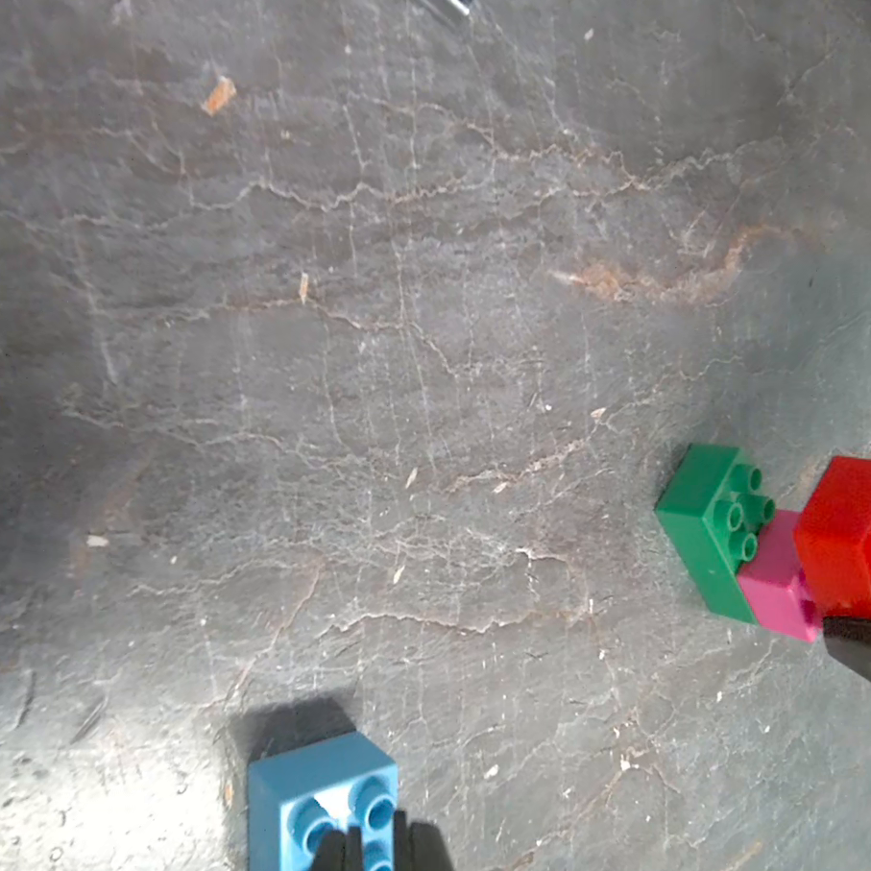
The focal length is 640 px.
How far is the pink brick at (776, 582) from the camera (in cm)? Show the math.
Actual size ≈ 3.8 cm
Opposite edges: (765, 525), (786, 635)
Size in the image = √((786 - 765)² + (635 - 525)²) = 112 px
Depth = focal length · actual size / size in the image = 640 · 3.8 / 112 = 21.7 cm
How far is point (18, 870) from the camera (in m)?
0.130
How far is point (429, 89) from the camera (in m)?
0.160
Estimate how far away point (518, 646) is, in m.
0.202
